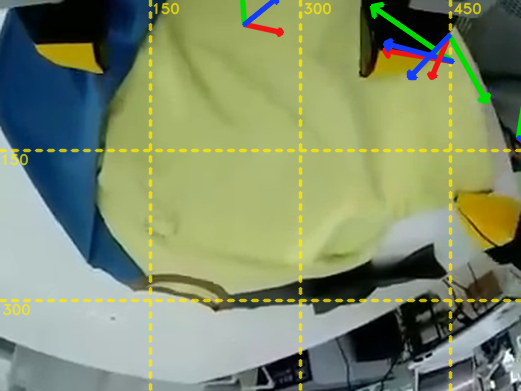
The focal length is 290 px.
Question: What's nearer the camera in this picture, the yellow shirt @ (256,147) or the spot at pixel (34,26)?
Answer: The spot at pixel (34,26)

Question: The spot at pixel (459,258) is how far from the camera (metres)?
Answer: 0.429 m

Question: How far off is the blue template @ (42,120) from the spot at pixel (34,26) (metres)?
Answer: 0.138 m

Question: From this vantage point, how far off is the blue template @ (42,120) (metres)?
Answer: 0.167 m

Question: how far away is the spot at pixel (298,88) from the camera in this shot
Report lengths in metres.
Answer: 0.187 m

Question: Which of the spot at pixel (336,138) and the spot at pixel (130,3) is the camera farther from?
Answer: The spot at pixel (336,138)

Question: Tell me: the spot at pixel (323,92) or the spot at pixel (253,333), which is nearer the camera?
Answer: The spot at pixel (323,92)

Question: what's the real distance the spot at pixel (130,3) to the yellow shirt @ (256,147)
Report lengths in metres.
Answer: 0.136 m

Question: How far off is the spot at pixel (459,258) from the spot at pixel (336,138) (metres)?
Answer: 0.396 m

